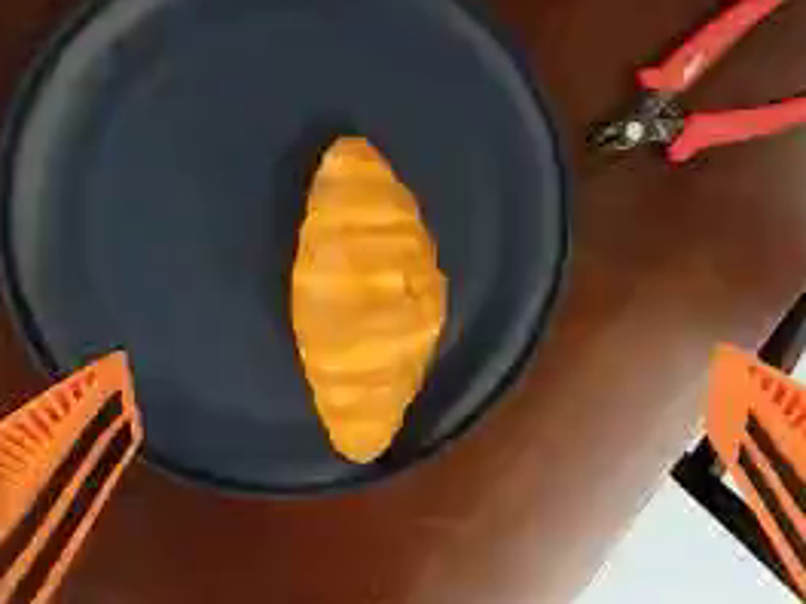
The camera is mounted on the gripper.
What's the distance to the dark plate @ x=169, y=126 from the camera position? 33.9cm
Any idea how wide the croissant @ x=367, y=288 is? 6.5cm
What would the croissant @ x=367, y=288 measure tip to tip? 14.5cm
